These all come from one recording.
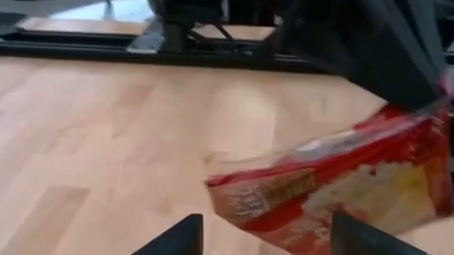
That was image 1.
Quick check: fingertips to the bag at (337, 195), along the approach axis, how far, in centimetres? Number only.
4.7

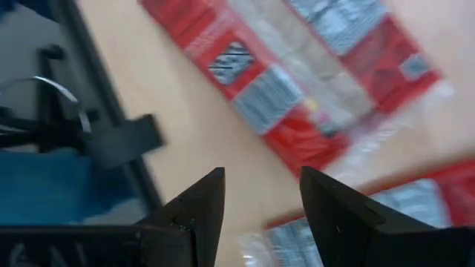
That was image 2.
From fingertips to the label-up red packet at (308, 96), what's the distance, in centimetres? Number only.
6.1

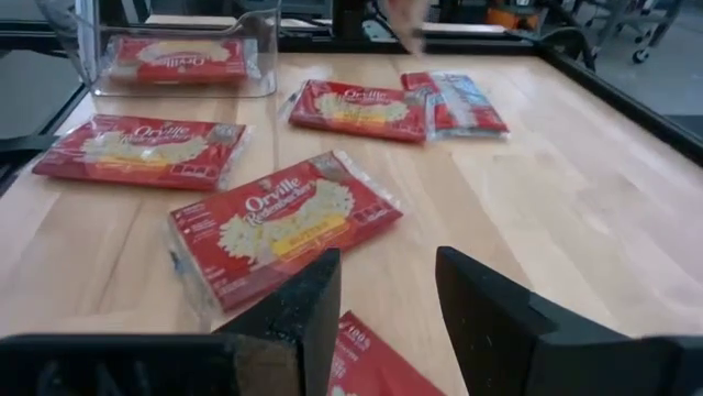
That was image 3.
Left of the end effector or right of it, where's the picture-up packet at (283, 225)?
left

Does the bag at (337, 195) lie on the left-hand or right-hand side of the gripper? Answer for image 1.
right

